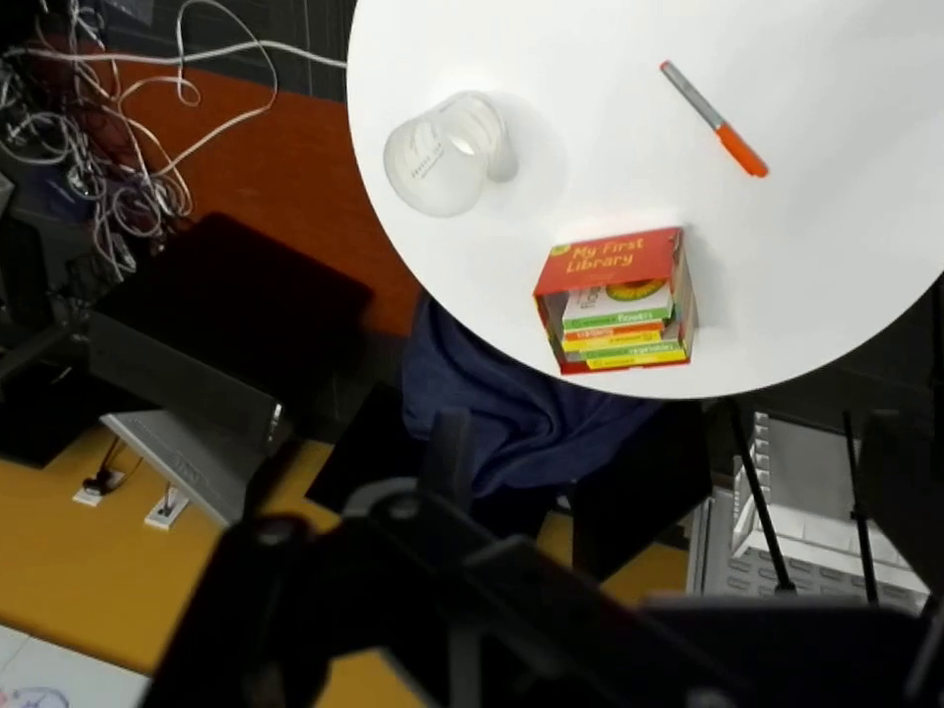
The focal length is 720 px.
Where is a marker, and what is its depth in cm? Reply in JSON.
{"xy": [729, 136], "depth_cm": 65.0}
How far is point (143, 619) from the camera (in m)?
1.727
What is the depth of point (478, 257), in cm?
79.9
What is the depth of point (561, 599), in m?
0.088
